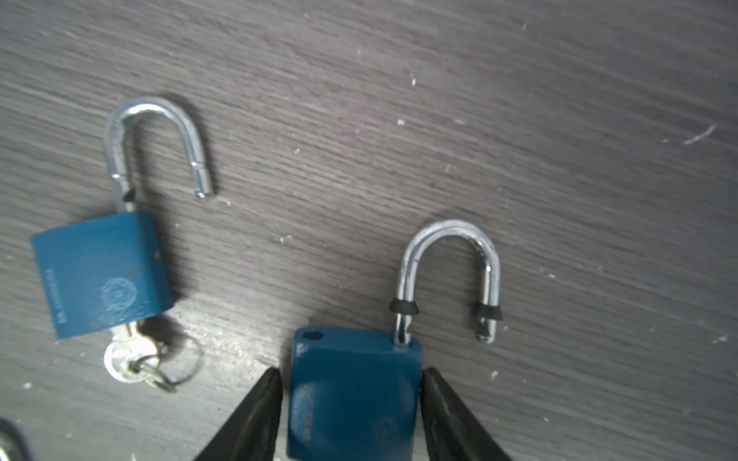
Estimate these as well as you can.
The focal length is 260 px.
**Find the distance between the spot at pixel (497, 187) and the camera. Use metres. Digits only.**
0.096

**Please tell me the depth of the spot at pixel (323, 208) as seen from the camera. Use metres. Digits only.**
0.097

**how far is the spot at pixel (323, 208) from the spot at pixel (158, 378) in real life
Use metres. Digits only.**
0.087

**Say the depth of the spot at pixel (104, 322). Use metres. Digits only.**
0.086

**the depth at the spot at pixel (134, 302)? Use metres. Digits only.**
0.087

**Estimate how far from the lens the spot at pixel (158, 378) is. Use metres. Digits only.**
0.098

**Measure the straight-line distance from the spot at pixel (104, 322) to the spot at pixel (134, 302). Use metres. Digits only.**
0.012

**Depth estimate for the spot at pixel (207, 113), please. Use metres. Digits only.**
0.096

